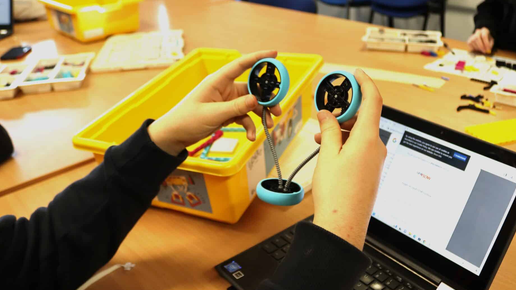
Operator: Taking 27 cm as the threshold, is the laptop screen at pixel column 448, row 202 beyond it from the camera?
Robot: yes
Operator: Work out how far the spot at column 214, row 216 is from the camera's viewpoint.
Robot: 79.7 cm
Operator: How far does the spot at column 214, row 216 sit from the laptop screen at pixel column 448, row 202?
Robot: 32.8 cm
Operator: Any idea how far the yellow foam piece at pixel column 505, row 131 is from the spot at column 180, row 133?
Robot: 60.2 cm
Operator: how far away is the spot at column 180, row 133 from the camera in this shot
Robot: 69.6 cm
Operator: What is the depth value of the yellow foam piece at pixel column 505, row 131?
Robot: 99.5 cm
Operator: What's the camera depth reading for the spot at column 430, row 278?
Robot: 67.3 cm
